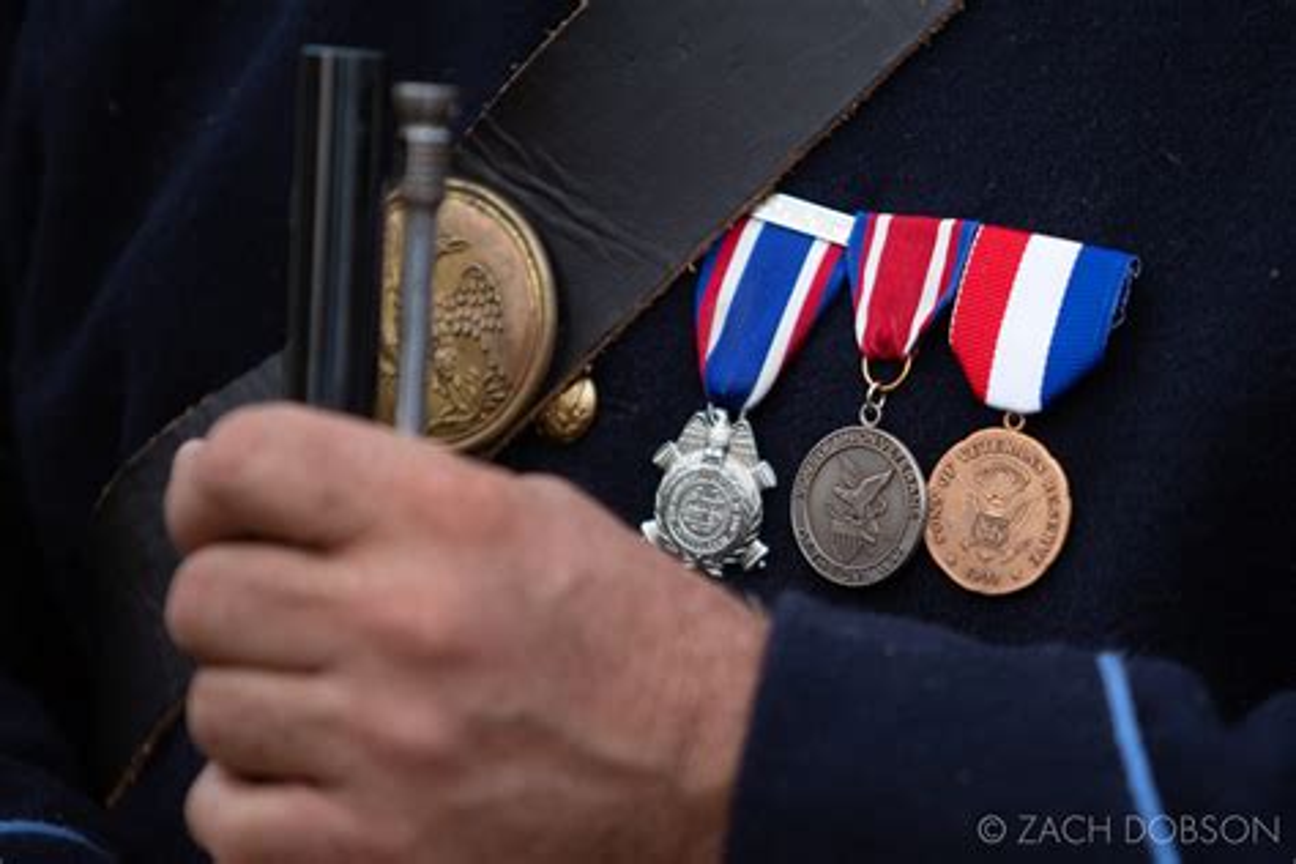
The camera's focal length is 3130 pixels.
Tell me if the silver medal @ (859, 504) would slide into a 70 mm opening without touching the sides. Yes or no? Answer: Yes
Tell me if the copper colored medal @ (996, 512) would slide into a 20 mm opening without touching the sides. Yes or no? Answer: No
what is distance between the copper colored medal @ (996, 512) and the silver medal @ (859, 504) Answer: Roughly 30 mm
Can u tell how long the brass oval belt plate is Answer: Roughly 59 mm
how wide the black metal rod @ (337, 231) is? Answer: Roughly 16 mm
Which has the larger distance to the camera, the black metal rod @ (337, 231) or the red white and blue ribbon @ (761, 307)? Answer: The red white and blue ribbon
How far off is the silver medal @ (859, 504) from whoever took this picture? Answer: Roughly 669 mm
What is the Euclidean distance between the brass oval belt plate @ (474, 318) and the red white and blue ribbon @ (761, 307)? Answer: Roughly 65 mm
